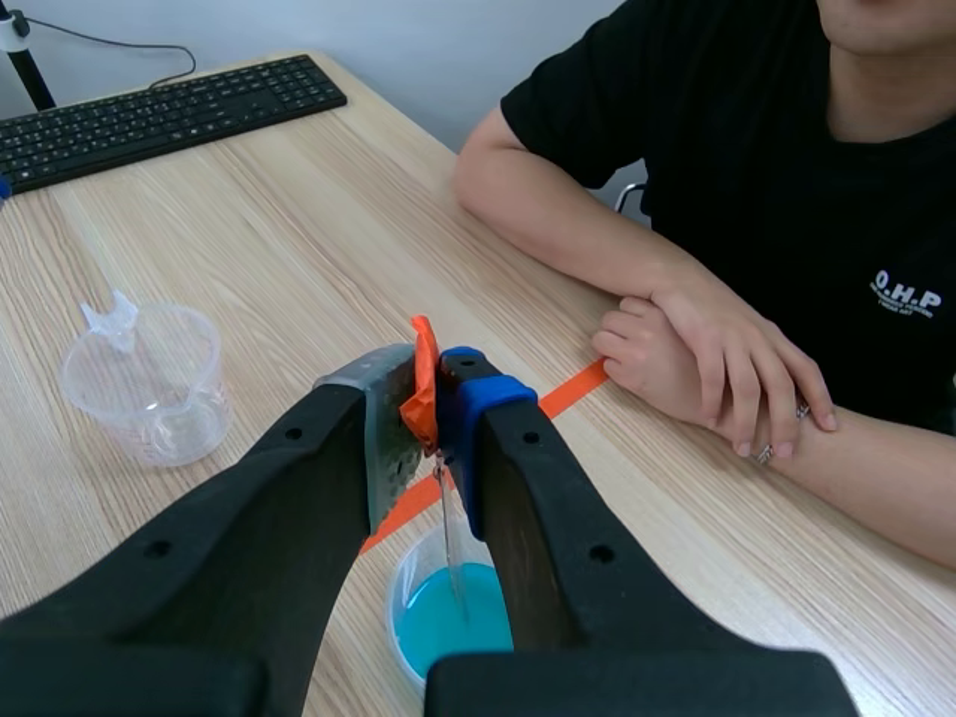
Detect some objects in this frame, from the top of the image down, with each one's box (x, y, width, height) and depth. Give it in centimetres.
1. black keyboard: [0, 55, 347, 139], 61.1 cm
2. clear plastic cup: [61, 291, 171, 175], 43.2 cm
3. orange tape strip: [361, 361, 245, 192], 42.3 cm
4. cup with blue liquid: [385, 518, 127, 175], 35.1 cm
5. clear plastic cup: [385, 518, 108, 177], 33.7 cm

